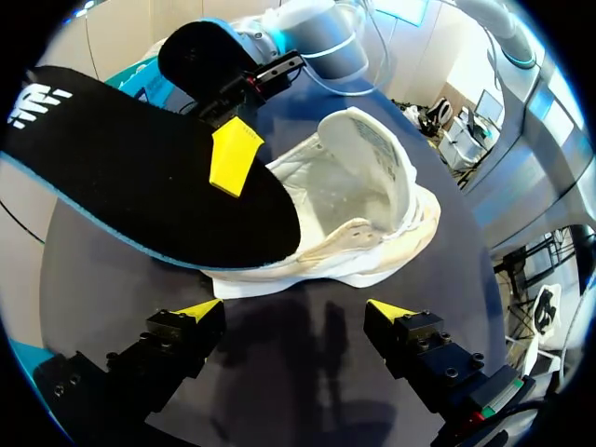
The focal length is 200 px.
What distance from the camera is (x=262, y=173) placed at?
0.405 ft

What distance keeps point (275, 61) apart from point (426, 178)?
326 mm

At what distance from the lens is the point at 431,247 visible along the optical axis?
0.778 ft

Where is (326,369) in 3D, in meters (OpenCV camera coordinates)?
(0.031, 0.144, 0.163)

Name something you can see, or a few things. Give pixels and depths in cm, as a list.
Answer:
- insole (140, 176): 5.6 cm

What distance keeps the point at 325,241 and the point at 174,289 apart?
0.179 m

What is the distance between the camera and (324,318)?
0.188m

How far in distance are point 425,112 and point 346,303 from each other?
9.835 feet

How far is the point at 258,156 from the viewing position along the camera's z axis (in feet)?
0.920

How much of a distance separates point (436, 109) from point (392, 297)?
294.7cm

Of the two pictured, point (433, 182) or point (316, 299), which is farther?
point (433, 182)

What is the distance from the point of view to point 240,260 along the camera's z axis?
3.62 inches

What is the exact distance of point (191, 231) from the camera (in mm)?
73

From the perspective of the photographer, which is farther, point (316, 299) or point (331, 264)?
point (316, 299)

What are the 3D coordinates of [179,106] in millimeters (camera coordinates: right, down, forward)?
(-288, -300, 353)

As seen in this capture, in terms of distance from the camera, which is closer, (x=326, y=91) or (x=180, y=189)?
(x=180, y=189)

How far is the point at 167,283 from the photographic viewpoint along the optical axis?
185 millimetres

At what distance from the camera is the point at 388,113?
402mm
